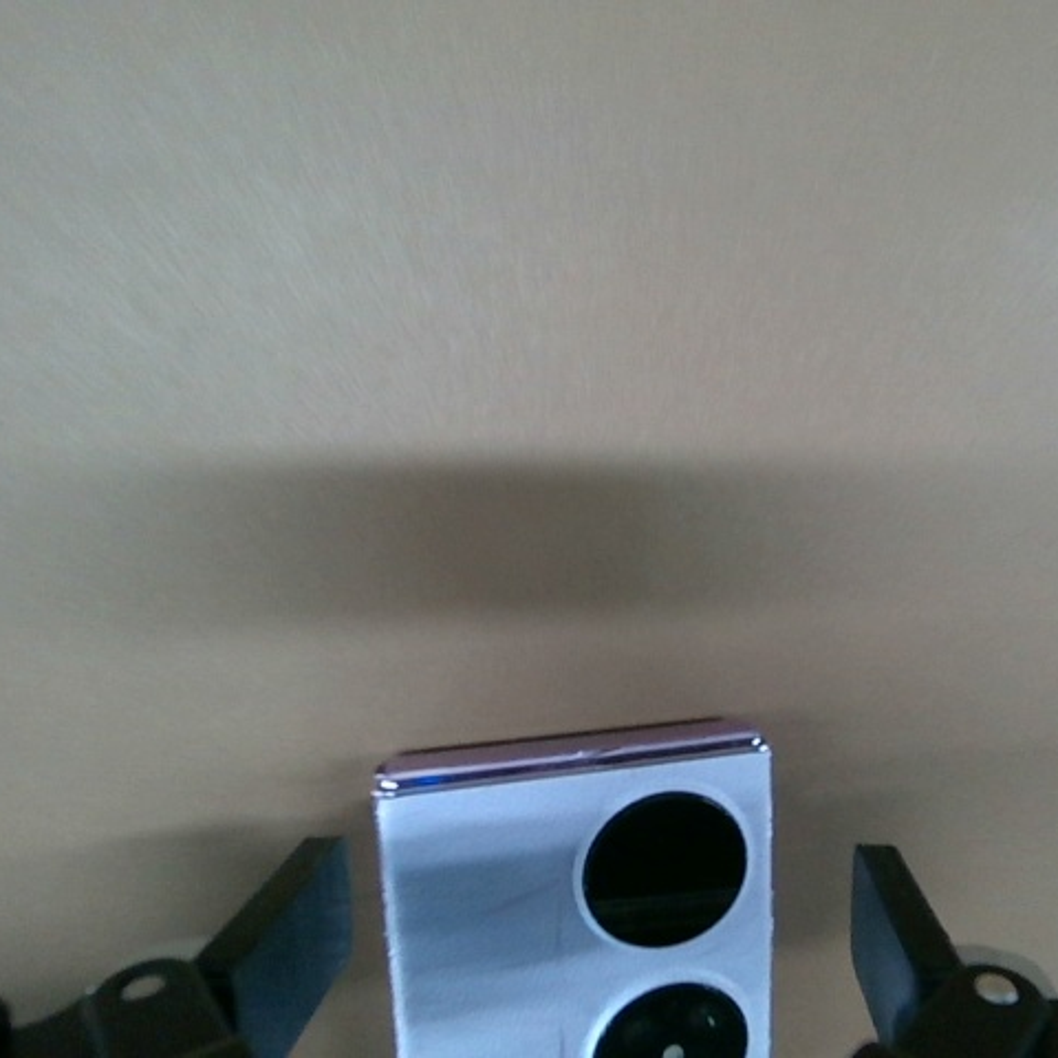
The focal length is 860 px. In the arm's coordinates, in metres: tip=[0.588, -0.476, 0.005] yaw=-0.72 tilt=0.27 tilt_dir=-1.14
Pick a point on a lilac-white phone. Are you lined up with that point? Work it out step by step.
Lilac-white phone: at (574, 893)
Going straight down, the gripper lands at: (603, 861)
Error right in the image ≈ -0.006 m
Error up in the image ≈ -0.002 m
Image right, in the arm's axes = (cos(yaw), sin(yaw)) = (cos(-0.72), sin(-0.72)) = (0.752, -0.659)
Image up, in the arm's axes = (-sin(yaw), cos(yaw)) = (0.659, 0.752)
Move = error right × image right + error up × image up = -0.006 × (0.752, -0.659) + (-0.002) × (0.659, 0.752) = (-0.006, 0.002) m
Target = tip + move = (0.588, -0.476) + (-0.006, 0.002) = (0.582, -0.474) m
Distance to move = √((-0.006)² + 0.002²) = 0.006 m
Lined up (within 0.02 m)? 0.006 < 0.02, so yes
